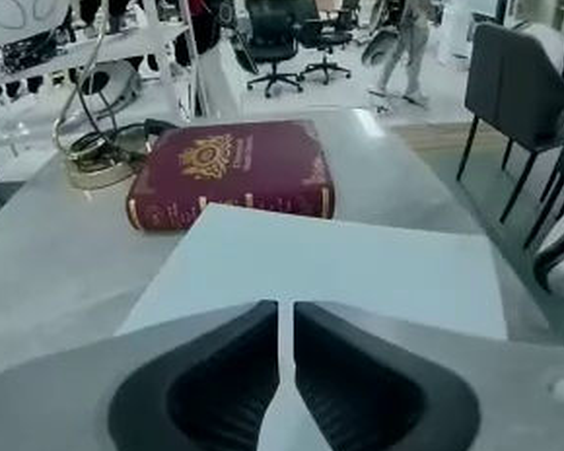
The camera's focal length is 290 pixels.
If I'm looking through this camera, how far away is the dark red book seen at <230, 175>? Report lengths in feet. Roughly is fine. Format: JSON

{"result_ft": 1}

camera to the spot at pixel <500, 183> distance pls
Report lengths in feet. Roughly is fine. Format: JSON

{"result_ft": 5}

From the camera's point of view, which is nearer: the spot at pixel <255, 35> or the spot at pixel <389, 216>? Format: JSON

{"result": "spot at pixel <389, 216>"}

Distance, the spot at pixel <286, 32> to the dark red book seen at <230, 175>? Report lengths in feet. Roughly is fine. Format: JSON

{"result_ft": 11}

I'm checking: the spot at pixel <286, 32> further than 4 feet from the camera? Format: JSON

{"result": true}

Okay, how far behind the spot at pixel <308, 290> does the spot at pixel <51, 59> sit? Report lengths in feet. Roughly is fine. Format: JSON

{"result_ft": 3}

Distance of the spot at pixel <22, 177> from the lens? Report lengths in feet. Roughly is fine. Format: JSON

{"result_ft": 6}

